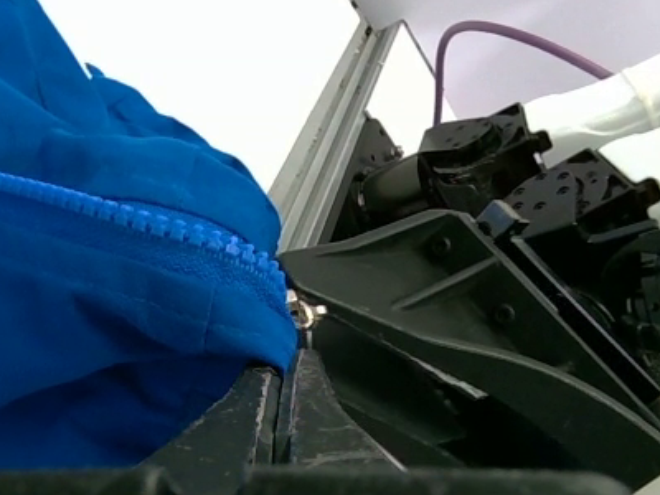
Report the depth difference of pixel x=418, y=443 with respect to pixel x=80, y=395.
~3.0 cm
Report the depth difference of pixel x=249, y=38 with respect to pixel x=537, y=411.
~29.9 cm
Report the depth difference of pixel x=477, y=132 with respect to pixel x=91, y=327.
~30.3 cm
